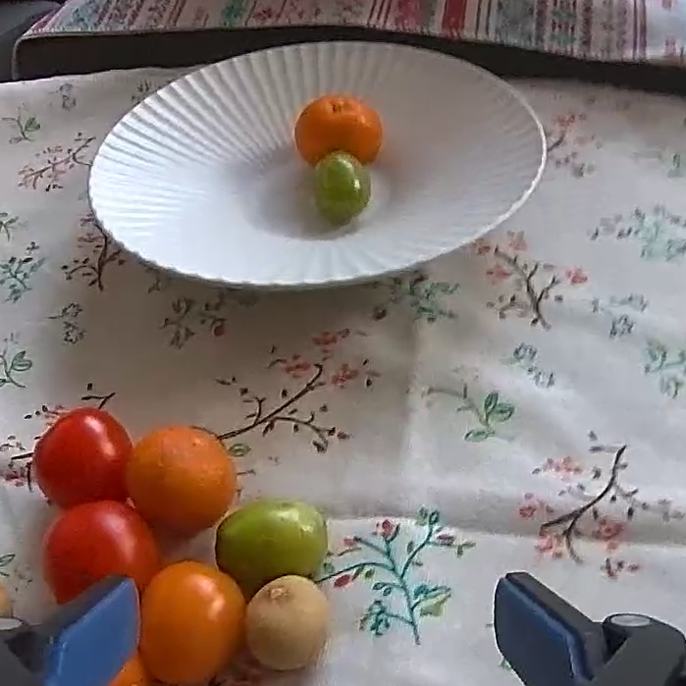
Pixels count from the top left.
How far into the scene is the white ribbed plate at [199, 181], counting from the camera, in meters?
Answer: 0.348
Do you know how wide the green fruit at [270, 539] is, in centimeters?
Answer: 2.4
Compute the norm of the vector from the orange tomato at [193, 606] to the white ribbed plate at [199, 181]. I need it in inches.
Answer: 8.9
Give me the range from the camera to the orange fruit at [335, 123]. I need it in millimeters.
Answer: 332
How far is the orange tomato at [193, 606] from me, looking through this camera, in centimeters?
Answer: 20.4
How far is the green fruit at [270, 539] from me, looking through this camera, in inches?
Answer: 8.6
